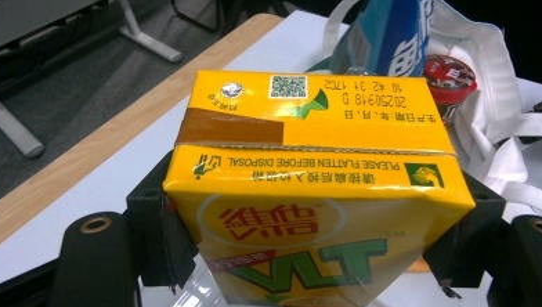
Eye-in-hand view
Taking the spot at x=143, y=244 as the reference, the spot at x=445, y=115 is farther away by 252mm.
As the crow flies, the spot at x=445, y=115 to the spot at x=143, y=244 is 339mm.
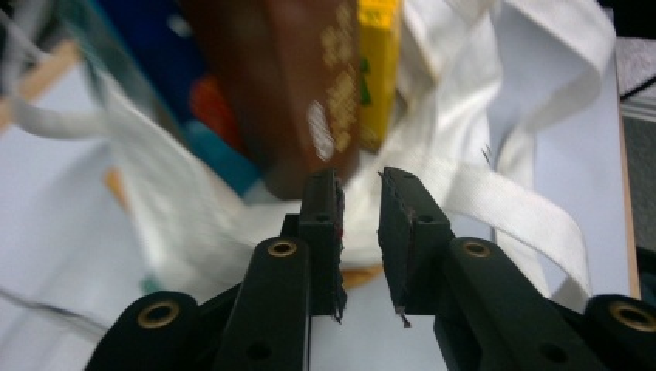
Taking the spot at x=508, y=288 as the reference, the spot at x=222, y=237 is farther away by 118mm.
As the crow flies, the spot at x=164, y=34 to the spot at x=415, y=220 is 128mm.
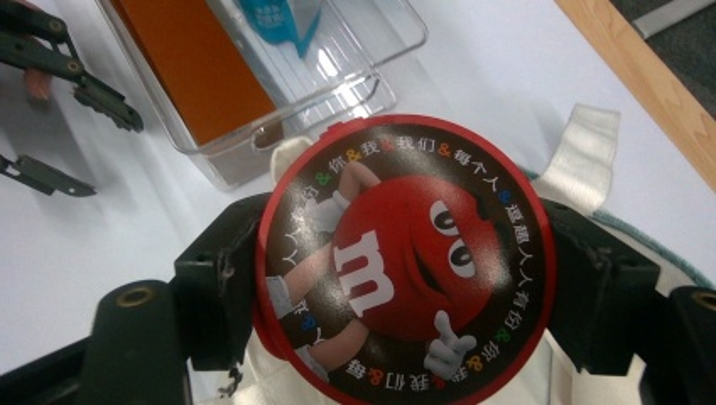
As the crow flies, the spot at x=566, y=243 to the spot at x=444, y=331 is 31mm.
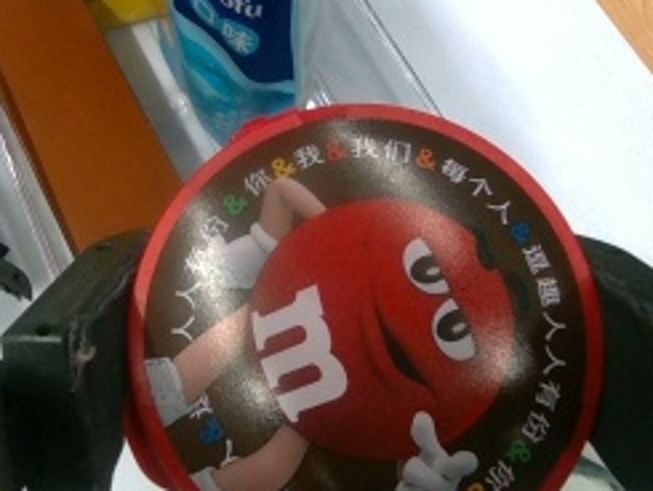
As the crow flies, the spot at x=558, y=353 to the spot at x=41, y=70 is 221mm.
